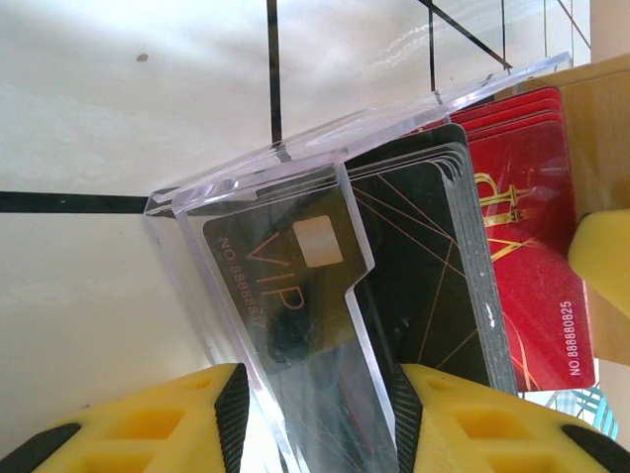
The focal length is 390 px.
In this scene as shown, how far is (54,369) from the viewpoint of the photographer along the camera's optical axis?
0.077 metres

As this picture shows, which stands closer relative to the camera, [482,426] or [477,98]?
[482,426]

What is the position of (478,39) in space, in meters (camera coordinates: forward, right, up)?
(0.230, 0.097, 0.116)

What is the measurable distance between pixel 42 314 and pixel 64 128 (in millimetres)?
38

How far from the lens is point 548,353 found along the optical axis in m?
0.114

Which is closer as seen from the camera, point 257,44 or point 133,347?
point 133,347

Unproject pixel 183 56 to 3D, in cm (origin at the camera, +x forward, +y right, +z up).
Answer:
(9.8, -3.3, 4.5)

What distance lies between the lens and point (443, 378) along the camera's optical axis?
0.080m

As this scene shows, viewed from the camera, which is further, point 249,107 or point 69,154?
point 249,107

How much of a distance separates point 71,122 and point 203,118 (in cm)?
3.1

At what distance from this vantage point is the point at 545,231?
0.348 ft

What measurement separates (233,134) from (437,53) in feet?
0.440

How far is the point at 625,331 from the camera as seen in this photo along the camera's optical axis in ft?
0.373

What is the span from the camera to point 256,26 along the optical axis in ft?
0.376

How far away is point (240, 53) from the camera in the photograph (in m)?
0.111

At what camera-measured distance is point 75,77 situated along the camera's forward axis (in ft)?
0.266

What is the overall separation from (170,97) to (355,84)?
75 millimetres
